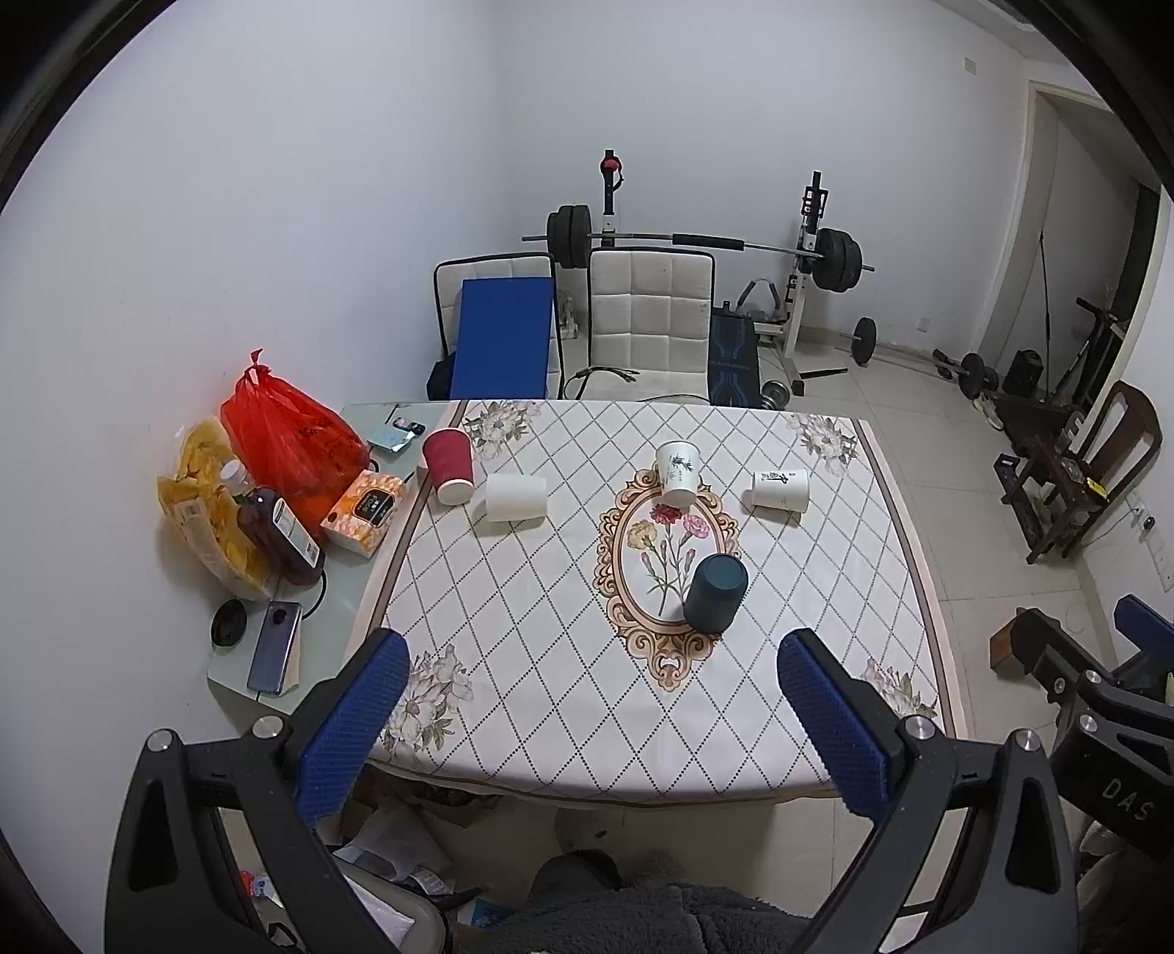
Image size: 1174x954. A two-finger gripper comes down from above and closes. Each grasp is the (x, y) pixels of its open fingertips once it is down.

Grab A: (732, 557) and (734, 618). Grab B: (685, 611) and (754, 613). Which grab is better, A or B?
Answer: A

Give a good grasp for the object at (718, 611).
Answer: [[686, 575], [751, 599]]

